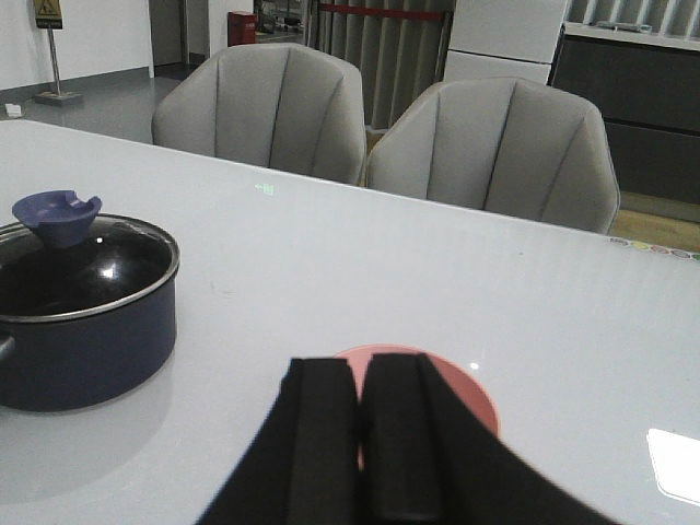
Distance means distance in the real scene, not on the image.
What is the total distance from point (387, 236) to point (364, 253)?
0.065 meters

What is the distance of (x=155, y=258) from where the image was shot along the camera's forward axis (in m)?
0.473

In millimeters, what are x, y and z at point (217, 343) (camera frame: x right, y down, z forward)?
(-129, 87, 503)

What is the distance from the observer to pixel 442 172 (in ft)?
3.675

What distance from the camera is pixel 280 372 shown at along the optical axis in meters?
0.477

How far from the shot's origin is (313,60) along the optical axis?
1180 mm

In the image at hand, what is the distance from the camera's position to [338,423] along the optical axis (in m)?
0.089

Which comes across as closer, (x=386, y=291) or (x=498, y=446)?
(x=498, y=446)

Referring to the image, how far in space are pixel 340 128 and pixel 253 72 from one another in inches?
10.39

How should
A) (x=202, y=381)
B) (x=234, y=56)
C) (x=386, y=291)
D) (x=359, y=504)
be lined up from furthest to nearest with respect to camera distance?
(x=234, y=56) > (x=386, y=291) > (x=202, y=381) > (x=359, y=504)

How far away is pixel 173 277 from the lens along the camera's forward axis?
1.442ft

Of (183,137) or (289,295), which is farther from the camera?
(183,137)

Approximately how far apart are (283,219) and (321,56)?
0.562 metres

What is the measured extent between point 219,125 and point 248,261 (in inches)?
25.91

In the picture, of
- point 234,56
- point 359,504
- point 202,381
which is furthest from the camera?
point 234,56

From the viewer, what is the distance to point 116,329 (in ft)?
1.299

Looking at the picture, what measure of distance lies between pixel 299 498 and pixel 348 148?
40.86 inches

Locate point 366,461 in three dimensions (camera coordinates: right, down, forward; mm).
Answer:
(2, 34, 87)

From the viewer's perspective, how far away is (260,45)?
121.9 centimetres

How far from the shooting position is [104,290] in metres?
0.411

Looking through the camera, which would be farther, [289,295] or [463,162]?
[463,162]

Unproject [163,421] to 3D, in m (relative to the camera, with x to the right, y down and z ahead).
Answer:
(-0.147, 0.132, 0.417)

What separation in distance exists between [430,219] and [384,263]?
0.172m
